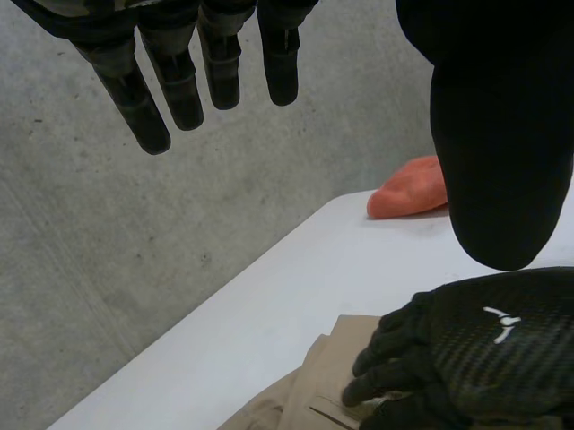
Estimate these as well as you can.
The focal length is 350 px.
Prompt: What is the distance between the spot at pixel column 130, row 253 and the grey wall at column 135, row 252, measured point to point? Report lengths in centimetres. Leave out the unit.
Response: 1.0

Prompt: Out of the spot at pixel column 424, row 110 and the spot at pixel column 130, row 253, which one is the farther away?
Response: spot at pixel column 424, row 110

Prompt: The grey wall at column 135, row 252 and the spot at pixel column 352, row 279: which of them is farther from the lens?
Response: grey wall at column 135, row 252

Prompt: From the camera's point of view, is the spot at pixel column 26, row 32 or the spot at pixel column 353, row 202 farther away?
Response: spot at pixel column 353, row 202

